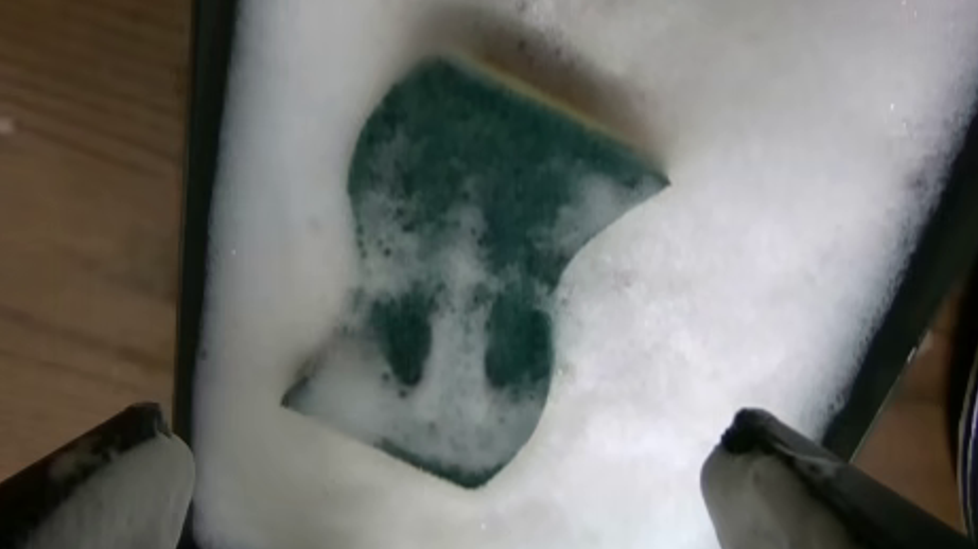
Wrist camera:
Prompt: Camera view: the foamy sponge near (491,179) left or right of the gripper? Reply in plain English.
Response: The lateral correction needed for the foamy sponge is to the right.

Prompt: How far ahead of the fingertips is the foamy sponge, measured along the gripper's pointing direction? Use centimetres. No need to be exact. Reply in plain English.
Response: Along the tool axis, the foamy sponge sits beyond the tool tip by 10 cm.

